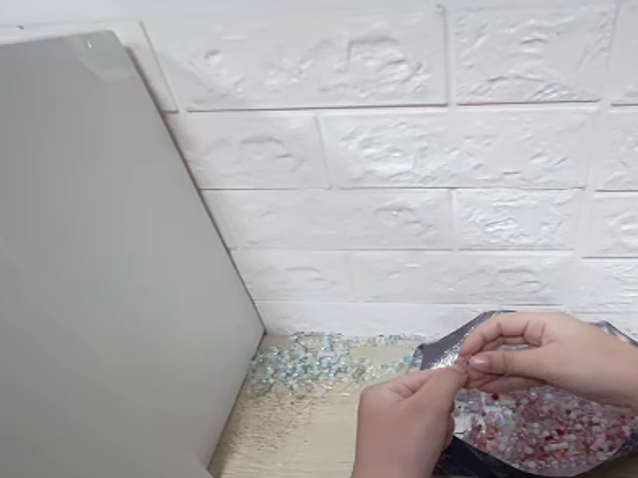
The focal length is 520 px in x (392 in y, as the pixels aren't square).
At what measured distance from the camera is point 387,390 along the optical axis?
277 millimetres

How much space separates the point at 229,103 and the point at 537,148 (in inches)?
8.69

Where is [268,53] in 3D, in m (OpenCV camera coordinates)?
(-0.027, -0.155, 0.393)

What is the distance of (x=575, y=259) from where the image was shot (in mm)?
411

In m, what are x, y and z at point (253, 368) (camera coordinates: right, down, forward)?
(-0.062, 0.164, 0.497)

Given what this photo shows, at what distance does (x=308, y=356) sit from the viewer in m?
0.50

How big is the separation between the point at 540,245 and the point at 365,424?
0.829ft

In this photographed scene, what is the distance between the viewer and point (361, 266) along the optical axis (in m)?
0.48

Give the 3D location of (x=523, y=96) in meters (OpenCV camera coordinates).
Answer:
(0.136, -0.124, 0.356)

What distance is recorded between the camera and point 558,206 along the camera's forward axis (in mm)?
390

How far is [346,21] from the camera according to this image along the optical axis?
1.199 ft

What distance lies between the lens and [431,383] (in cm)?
26.9

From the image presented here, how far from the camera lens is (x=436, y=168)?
0.40m

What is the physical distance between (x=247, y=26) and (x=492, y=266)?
0.28m

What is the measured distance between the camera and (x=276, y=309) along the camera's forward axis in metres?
0.55

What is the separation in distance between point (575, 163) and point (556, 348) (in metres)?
0.19

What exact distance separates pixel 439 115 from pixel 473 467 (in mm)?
322
